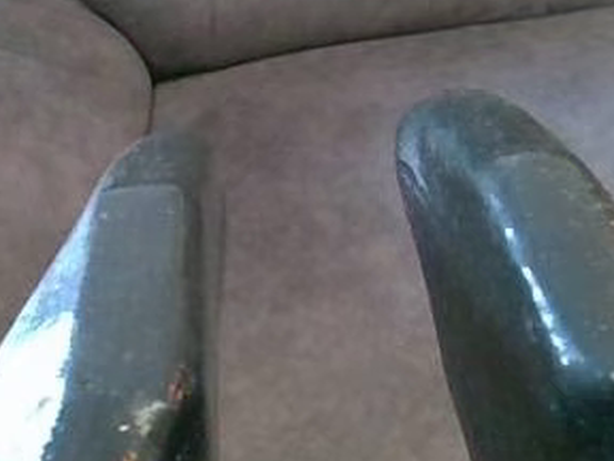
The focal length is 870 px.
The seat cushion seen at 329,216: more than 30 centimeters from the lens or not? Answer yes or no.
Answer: Yes
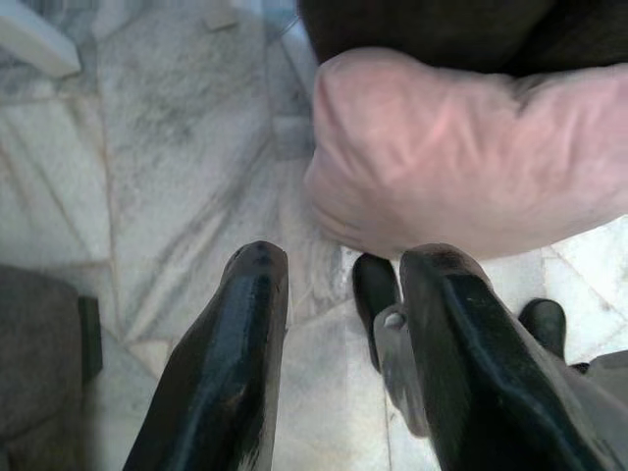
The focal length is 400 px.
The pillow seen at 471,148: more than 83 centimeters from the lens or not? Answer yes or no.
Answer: No
